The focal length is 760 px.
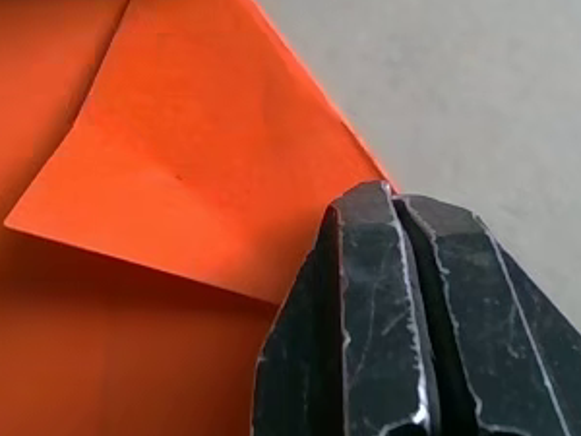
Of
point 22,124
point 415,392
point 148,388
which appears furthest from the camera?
point 22,124

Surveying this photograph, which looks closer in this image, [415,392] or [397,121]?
[415,392]

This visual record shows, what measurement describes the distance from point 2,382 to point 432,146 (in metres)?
0.068

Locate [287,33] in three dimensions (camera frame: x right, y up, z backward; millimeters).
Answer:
(0, 32, -129)

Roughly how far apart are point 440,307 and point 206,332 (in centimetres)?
4.0

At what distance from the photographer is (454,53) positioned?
0.119 metres

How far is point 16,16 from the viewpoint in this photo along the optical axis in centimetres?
13.6

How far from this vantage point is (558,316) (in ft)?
0.233

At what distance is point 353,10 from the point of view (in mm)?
127

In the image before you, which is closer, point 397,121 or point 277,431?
point 277,431

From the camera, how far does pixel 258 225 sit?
0.107 metres

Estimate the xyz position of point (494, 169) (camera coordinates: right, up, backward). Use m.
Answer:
(0.030, 0.007, -0.109)

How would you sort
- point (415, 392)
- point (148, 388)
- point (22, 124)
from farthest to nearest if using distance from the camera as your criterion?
1. point (22, 124)
2. point (148, 388)
3. point (415, 392)

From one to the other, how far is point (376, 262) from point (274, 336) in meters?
0.012

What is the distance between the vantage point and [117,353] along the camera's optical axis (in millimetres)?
102

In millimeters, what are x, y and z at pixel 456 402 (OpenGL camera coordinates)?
(14, -15, -63)

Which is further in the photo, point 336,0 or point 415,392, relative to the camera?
point 336,0

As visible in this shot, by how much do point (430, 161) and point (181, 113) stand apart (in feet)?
0.127

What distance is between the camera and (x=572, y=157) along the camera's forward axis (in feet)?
0.348

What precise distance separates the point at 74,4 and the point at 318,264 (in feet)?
0.269

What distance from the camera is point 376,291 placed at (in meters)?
0.071

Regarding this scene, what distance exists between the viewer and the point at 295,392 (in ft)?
0.216
